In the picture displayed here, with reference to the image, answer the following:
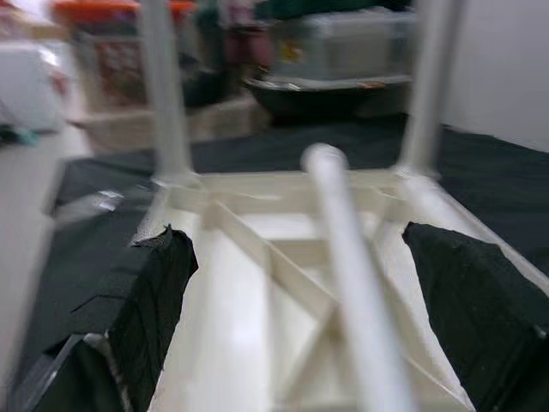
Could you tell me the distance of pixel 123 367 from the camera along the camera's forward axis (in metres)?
0.064

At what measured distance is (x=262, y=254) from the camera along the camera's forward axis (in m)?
0.337

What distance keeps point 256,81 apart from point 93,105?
0.469 meters

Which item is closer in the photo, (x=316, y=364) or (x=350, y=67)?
(x=316, y=364)

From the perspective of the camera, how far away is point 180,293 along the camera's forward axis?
9.6 cm

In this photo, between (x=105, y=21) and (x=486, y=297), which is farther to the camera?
(x=105, y=21)

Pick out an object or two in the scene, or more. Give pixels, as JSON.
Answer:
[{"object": "loose leg", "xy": [347, 257]}]

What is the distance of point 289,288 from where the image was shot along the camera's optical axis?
0.303 metres

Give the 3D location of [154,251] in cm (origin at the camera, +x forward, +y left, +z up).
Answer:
(8.1, 2.8, -1.1)

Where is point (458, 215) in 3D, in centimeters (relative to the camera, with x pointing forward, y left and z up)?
(36.2, -18.7, -1.3)

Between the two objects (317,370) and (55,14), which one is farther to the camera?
(55,14)

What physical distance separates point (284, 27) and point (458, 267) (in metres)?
0.912

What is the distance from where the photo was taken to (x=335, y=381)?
0.225 metres

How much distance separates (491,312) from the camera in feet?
0.226

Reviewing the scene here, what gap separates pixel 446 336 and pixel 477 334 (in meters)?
0.013

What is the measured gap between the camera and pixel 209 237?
381 mm

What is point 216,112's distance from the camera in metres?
1.064
